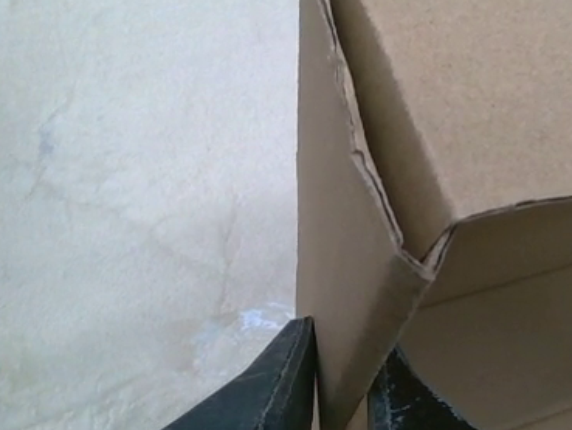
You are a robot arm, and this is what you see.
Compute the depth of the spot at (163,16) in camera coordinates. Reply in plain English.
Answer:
That's 34.3cm.
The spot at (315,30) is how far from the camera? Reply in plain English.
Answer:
The spot at (315,30) sits about 9.3cm away.
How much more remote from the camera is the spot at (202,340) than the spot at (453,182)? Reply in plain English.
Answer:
The spot at (202,340) is 18.0cm farther back.
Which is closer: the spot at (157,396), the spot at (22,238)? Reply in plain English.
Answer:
Going with the spot at (157,396).
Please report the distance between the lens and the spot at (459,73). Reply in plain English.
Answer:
The camera is 7.5cm from the spot at (459,73).
